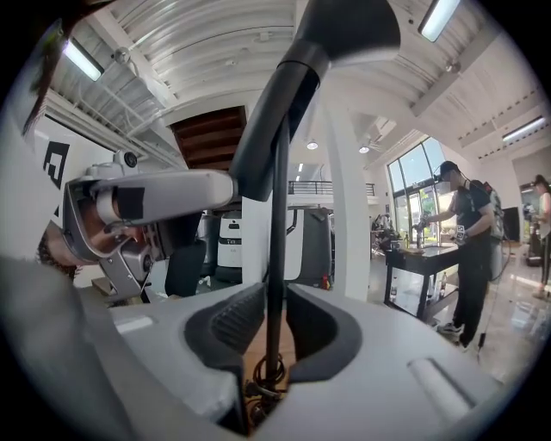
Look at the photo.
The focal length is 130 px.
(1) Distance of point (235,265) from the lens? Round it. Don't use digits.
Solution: One hundred seventy-seven centimetres.
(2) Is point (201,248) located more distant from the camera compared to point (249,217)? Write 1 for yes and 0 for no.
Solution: 0
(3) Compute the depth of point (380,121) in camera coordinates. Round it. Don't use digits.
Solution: Three hundred forty-four centimetres.
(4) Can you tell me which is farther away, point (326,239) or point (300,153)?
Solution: Point (300,153).
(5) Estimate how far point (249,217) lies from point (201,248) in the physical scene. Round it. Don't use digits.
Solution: Fifty-one centimetres.
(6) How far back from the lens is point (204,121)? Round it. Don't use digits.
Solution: One hundred fifty-two centimetres.
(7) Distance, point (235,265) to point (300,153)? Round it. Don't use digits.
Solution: Five hundred sixty-four centimetres.
